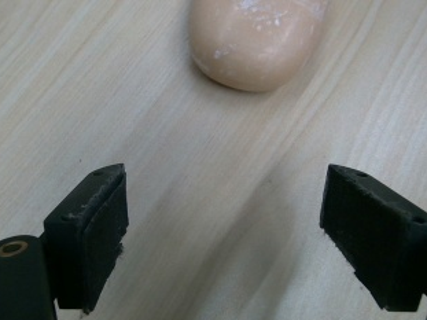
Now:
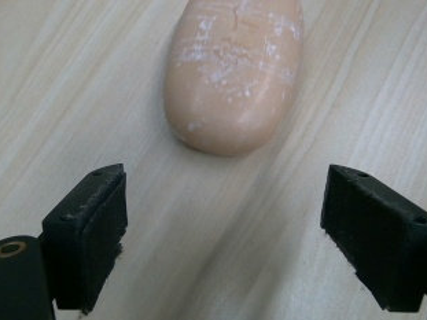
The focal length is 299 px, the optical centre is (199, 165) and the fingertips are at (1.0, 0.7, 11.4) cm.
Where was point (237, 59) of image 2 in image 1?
out of view
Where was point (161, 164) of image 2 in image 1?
[181, 98]
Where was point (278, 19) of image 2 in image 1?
out of view
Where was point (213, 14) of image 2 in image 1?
out of view
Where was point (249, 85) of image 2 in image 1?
[279, 15]
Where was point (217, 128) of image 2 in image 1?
[244, 55]
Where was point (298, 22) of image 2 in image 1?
out of view
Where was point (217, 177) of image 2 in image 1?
[237, 115]
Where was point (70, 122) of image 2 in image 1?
[89, 54]
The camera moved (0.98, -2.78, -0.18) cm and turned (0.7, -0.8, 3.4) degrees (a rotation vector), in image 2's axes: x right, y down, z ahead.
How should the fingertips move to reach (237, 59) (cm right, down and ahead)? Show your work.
Same point in image 1: out of view, so can't triangulate
Estimated depth ~ 12.1 cm
Right of the camera = (x - centre x) * depth / focal length = (237 - 199) * 12.1 / 299 = 1.5 cm
Down from the camera = (y - centre y) * depth / focal length = (59 - 165) * 12.1 / 299 = -4.3 cm
Offset = (right, down, depth) - fingertips = (1.5, -4.3, 12.1) - (1.0, 0.7, 11.4) = (0.5, -5.0, 0.7) cm
Between the fingers? no
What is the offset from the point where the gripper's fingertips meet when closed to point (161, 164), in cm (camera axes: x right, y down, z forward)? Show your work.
Same point in image 1: (181, 98)
Lens distortion: small
Corrected for the turn = (181, 98) rotated by (-0.7, 0.8, -3.4) degrees = (181, 103)
Disparity in y = 103 - 164 = -61 px
Pixels from centre = 103 - 165 = -62 px
Depth = (focal length * move down - pixels from centre * move ahead) / disparity = (299 * (-2.78) - (-62) * (-0.18)) / (-61) = (-831.22 - 11.16) / (-61) = -842.38 / (-61) = 13.8 cm
Right of the camera = (x - centre x) * depth / focal length = (161 - 199) * 13.8 / 299 = -1.8 cm
Down from the camera = (y - centre y) * depth / focal length = (164 - 165) * 13.8 / 299 = 0.0 cm
Offset = (right, down, depth) - fingertips = (-1.8, 0.0, 13.8) - (1.0, 0.7, 11.4) = (-2.8, -0.7, 2.4) cm
Between the fingers? no
